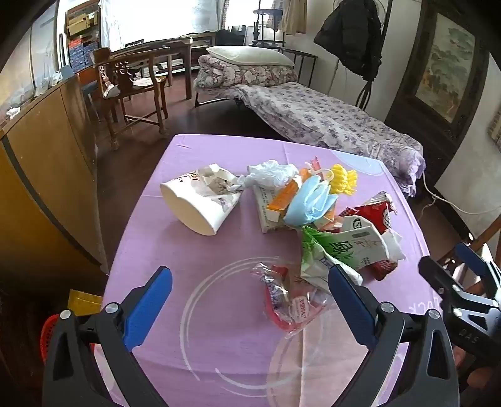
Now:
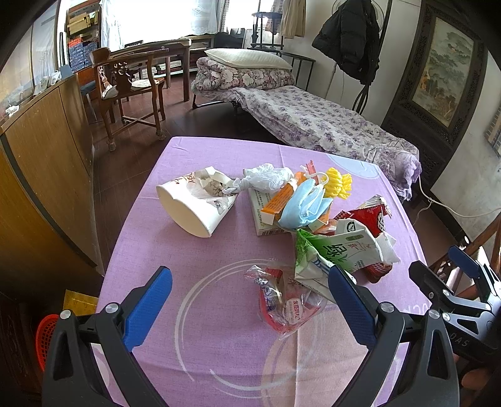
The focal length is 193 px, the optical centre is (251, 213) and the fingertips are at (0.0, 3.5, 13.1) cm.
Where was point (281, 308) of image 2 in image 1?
[287, 306]
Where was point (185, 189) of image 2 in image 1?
[189, 187]
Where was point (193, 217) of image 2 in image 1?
[197, 215]
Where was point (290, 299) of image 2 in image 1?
[296, 297]
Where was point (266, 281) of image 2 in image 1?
[272, 279]
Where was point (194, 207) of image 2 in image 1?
[199, 204]
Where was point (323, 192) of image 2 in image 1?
[329, 188]
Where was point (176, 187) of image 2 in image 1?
[180, 185]
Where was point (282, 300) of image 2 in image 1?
[288, 298]
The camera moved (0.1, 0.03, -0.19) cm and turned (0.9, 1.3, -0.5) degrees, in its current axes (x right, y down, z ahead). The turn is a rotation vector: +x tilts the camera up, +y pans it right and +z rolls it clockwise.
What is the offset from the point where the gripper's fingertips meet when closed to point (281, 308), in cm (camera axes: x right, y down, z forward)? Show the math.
In image 1: (287, 306)
Lens distortion: small
Corrected for the turn = (287, 306) rotated by (-0.9, -1.3, 0.5) degrees = (282, 310)
Shift in y = 310 - 308 = 2 px, too small to triangulate
Depth ≈ 14.0 cm
Right of the camera ≈ 2.4 cm
Down from the camera ≈ 7.6 cm
Offset = (right, down, depth) - fingertips = (2.4, 7.6, 14.0) - (0.0, 3.5, 13.1) = (2.4, 4.1, 0.9) cm
Between the fingers? no
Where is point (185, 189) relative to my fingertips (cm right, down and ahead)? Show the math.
In image 1: (189, 187)
Lens distortion: small
Corrected for the turn = (189, 187) rotated by (-0.9, -1.3, 0.5) degrees = (184, 189)
Shift in x = 184 - 185 = -1 px, too small to triangulate
Depth ≈ 22.2 cm
Right of the camera ≈ -7.9 cm
Down from the camera ≈ -2.9 cm
Offset = (right, down, depth) - fingertips = (-7.9, -2.9, 22.2) - (0.0, 3.5, 13.1) = (-7.9, -6.4, 9.1) cm
Between the fingers? no
